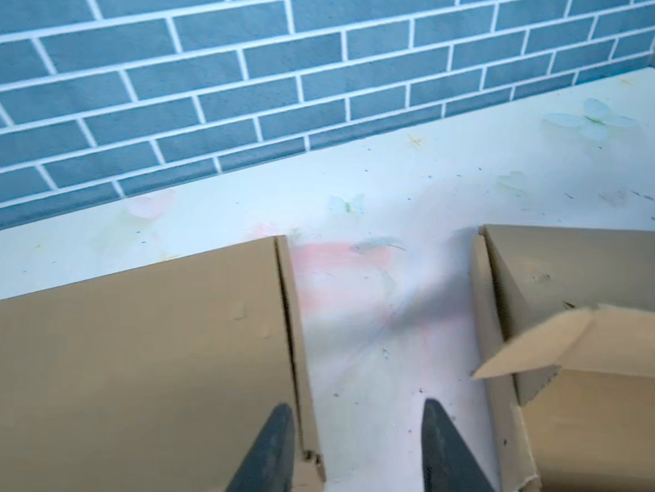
In this wrist-cam shot, is the brown cardboard box at column 104, row 388 right of the fingers? True or false? -> false
After going 70 mm forward, am I still short of the brown cardboard box at column 104, row 388? True or false? -> true
